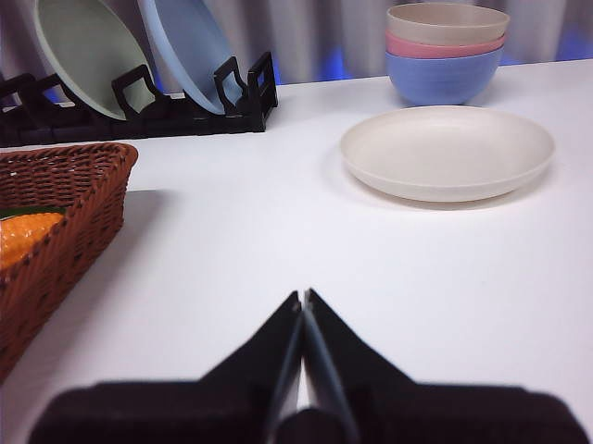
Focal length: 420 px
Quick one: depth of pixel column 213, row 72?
Around 608mm
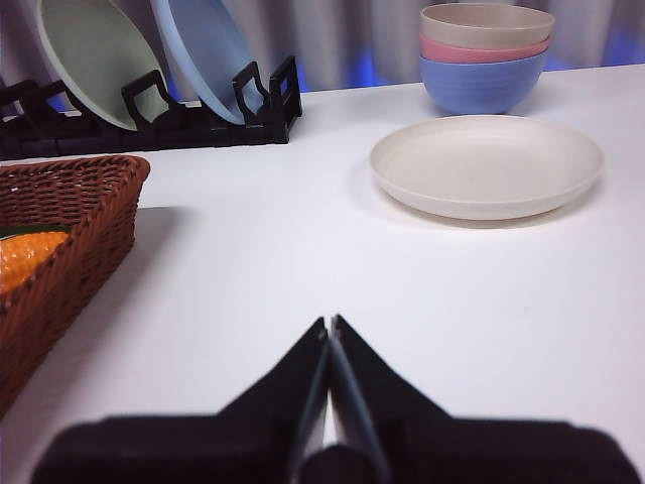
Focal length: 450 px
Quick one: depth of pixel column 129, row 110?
Around 578mm
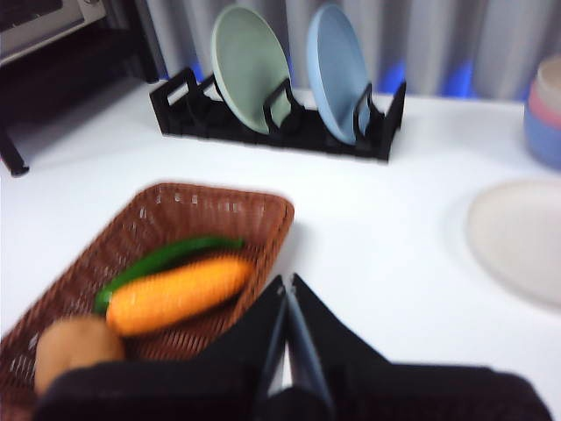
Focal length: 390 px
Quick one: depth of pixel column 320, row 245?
Around 476mm
